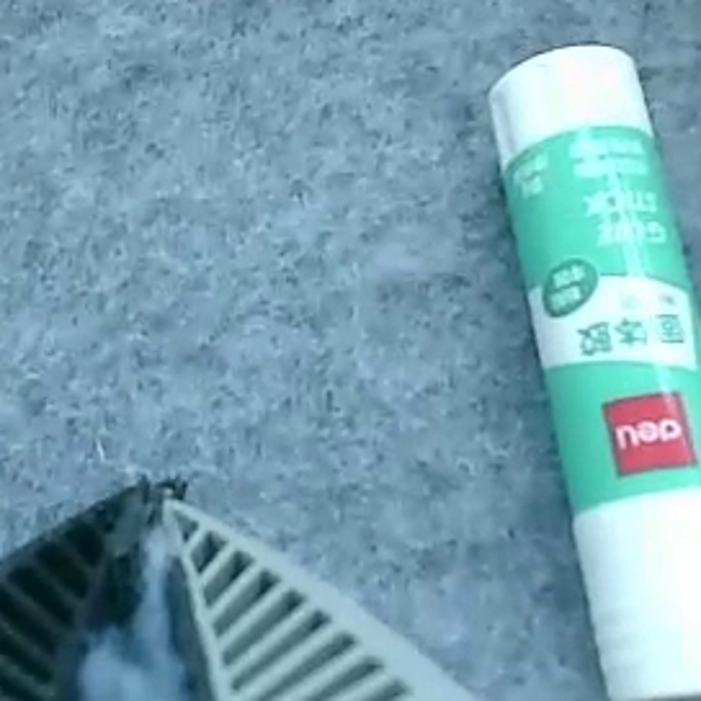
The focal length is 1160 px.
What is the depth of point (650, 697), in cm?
12.6
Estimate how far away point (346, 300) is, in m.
0.171
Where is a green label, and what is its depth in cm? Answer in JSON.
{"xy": [643, 426], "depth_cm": 13.3}
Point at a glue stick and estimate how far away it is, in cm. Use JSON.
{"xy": [684, 604], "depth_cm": 12.7}
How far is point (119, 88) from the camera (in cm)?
20.0
